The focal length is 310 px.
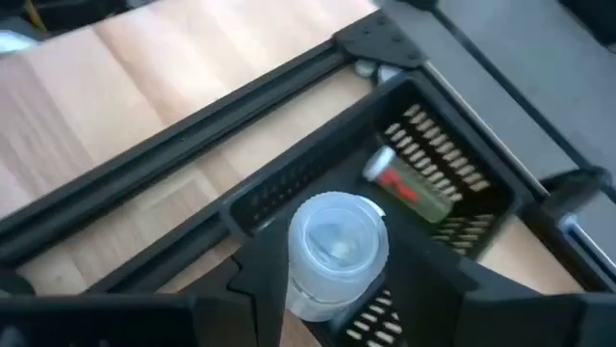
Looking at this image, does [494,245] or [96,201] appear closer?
[96,201]

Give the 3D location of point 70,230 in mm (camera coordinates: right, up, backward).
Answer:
(-120, -27, -155)

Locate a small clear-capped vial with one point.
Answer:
[332, 252]

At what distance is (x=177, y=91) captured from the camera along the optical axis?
0.667 ft

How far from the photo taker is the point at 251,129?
0.724ft

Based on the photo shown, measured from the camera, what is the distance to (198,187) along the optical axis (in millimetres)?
197

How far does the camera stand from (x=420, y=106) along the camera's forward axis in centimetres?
21.0

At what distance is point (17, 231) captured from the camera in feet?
0.468

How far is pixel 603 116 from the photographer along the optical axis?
1349 mm

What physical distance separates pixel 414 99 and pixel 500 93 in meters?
1.361

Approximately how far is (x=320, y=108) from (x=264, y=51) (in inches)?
2.34

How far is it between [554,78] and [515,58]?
7.92 inches

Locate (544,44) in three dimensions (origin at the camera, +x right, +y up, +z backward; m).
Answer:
(1.111, 0.624, -1.460)

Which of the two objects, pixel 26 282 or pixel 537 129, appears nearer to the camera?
pixel 26 282

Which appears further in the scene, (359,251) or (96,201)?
(96,201)

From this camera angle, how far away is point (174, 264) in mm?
172

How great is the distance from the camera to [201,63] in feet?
0.706

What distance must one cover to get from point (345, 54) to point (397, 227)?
0.175m
